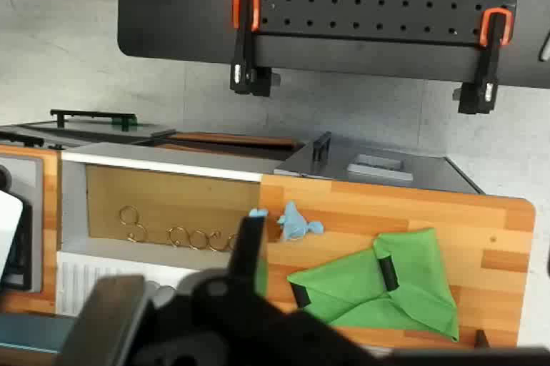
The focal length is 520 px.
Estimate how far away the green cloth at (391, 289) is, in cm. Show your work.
True span ≈ 23.4 cm
Endpoints: (295, 300), (448, 284)
Apparent span = √((448 − 295)² + (300 − 284)²) = 154 px
Distance from the camera = focal length × true span / apparent span = 520 × 23.4 / 154 = 79.0 cm
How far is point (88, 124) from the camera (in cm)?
135.6
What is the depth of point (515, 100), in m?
1.31
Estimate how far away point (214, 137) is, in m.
1.32
